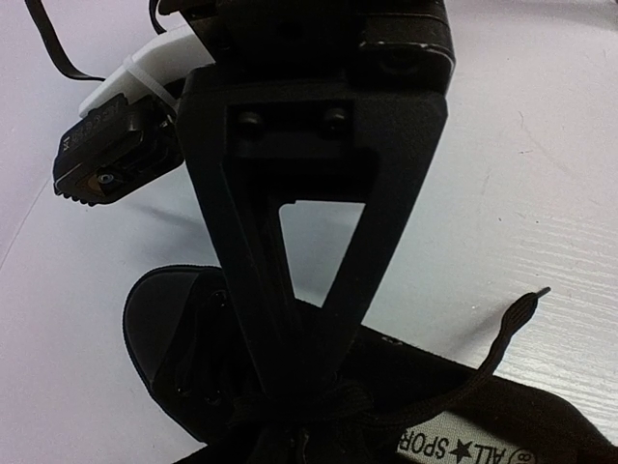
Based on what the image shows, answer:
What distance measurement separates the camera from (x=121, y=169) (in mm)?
109

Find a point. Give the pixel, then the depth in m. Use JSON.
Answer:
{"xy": [300, 391], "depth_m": 0.078}

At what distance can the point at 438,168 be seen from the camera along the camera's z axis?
191 millimetres

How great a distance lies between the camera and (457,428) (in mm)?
107

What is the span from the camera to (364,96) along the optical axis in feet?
0.215

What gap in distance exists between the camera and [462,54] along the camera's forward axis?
234mm

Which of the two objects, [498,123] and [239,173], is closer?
[239,173]

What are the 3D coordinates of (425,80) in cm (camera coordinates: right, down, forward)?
(2.6, -3.0, 6.1)

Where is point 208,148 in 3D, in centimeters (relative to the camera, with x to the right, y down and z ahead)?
(-2.2, -1.8, 7.4)

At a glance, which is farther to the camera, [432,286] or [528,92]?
[528,92]

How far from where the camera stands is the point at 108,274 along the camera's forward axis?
9.69 inches

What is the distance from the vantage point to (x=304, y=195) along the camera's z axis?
96mm

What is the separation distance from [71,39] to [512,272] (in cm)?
64.9

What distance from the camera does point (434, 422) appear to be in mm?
112

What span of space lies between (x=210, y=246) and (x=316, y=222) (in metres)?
0.076

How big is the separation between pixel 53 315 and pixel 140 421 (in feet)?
0.532

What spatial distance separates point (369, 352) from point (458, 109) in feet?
0.607

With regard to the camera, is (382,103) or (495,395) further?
(495,395)
